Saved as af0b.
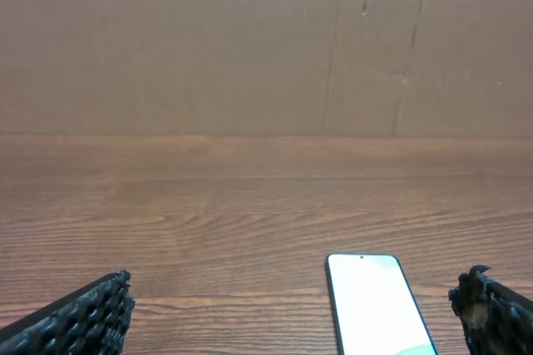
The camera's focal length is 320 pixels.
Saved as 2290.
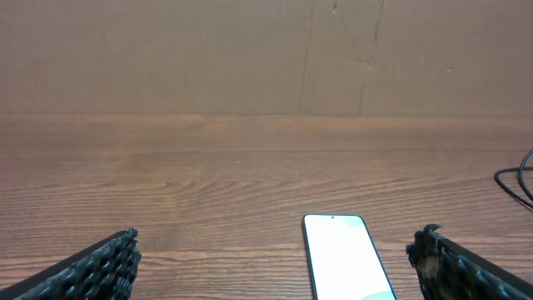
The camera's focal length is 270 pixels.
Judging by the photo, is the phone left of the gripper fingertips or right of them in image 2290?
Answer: Right
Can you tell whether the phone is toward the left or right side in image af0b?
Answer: Right
